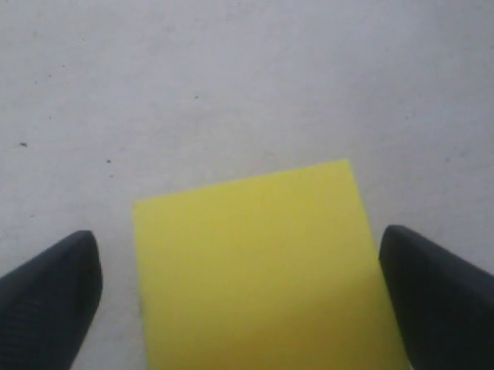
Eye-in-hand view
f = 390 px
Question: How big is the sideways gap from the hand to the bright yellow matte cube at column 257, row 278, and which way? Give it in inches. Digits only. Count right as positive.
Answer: 0.2

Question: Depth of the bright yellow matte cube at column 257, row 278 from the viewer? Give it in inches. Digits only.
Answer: 3.9

